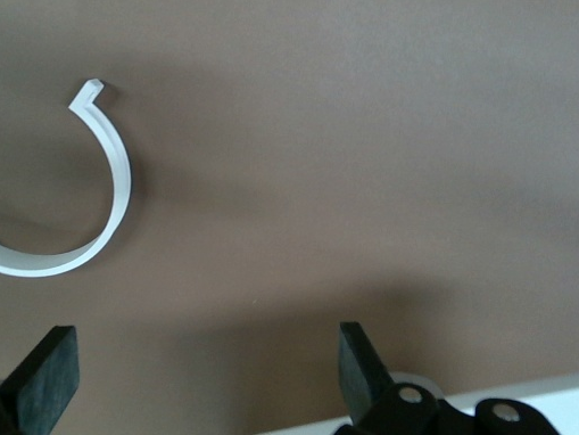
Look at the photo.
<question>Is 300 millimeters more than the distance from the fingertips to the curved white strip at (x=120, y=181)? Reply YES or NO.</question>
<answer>YES</answer>
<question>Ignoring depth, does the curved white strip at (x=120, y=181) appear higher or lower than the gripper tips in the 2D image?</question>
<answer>higher</answer>
